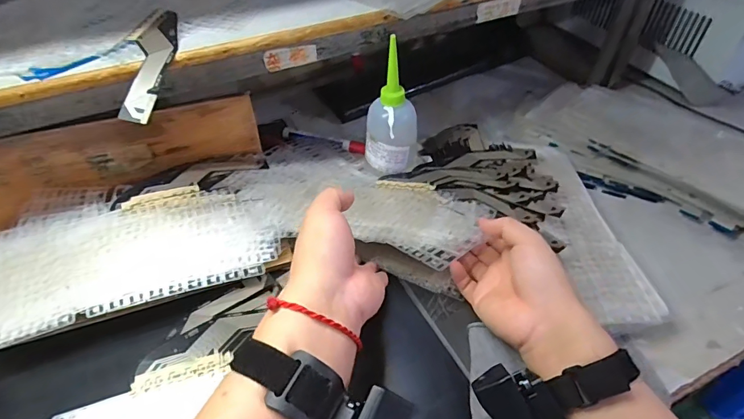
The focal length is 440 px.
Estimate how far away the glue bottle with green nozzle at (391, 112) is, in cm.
49.6
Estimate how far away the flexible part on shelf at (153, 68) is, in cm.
37.2
